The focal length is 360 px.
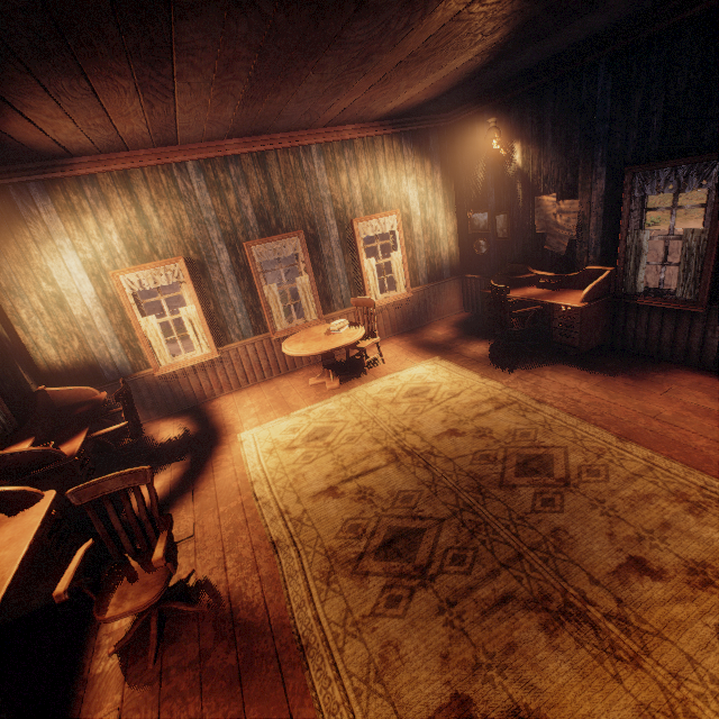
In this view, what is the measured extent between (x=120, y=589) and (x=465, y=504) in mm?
2757

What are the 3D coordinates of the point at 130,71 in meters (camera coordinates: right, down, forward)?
(-1.81, -2.28, 2.84)

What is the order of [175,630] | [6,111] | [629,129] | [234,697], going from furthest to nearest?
[629,129] > [6,111] > [175,630] > [234,697]

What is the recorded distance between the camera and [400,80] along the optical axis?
4.38 m

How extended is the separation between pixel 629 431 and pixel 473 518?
6.72ft

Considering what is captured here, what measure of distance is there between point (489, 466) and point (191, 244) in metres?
5.35

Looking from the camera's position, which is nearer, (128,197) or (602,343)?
(128,197)

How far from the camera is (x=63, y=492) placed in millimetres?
3777

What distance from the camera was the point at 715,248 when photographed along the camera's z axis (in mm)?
4020

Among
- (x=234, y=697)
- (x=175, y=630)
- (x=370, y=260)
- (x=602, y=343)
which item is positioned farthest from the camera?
(x=370, y=260)

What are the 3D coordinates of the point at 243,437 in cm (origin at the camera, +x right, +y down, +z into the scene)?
(-162, 109, 502)

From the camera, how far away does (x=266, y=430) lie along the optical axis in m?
5.05

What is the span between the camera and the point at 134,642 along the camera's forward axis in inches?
106

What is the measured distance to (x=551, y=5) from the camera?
3.20 meters

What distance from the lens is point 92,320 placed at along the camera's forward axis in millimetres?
5445

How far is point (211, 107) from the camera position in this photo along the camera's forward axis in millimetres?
3984

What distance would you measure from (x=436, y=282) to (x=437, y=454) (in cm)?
485

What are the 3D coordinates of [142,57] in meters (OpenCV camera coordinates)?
(-1.62, -2.25, 2.68)

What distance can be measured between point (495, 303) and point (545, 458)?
2968mm

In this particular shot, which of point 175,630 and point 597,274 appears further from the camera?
point 597,274

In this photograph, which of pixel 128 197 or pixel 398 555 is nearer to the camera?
pixel 398 555

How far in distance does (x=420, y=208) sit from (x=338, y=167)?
6.10ft

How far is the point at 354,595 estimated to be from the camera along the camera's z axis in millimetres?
2650
